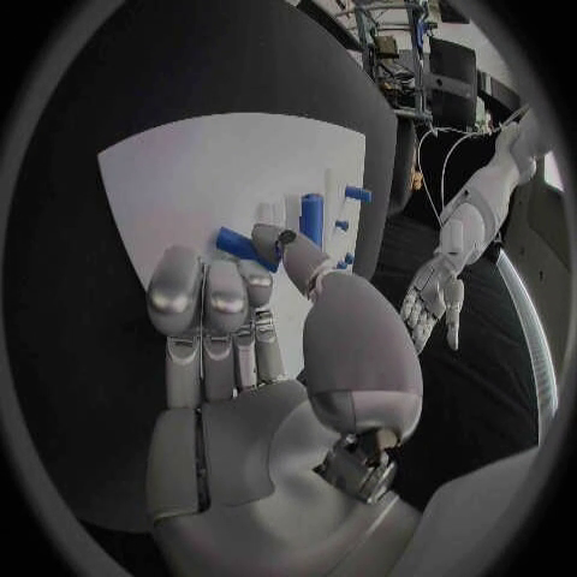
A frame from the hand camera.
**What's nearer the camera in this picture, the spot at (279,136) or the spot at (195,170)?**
spot at (195,170)

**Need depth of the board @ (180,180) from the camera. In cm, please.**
8.7

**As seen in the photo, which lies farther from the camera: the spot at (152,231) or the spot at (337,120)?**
spot at (337,120)

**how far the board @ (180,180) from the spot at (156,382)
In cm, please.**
14.4

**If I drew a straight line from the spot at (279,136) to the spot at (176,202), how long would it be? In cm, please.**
10.5

